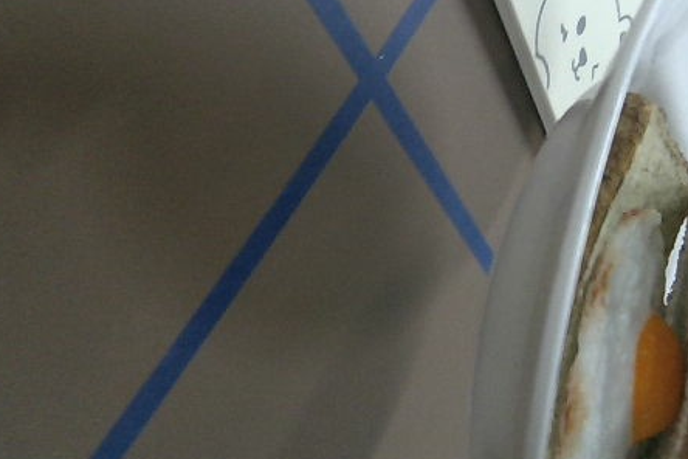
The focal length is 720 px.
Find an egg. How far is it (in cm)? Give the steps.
Position in the image: (623, 382)
Edges: (576, 352), (682, 372)
Size in pixels = sqrt((682 - 576)**2 + (372 - 352)**2) = 108 px
Physical size ~ 2.1 cm
Distance from the camera = focal length * physical size / size in pixels = 720 * 2.1 / 108 = 14.0 cm
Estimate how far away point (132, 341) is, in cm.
18.7
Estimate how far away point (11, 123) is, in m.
0.153
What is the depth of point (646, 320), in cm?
13.7
